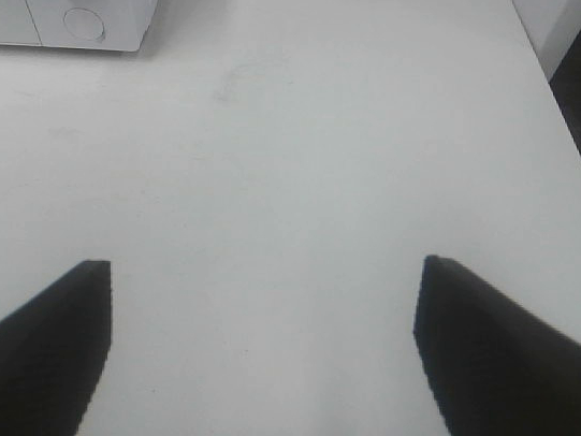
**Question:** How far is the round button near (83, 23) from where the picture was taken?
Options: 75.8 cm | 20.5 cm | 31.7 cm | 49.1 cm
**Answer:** 49.1 cm

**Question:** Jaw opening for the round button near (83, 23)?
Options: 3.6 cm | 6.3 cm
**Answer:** 3.6 cm

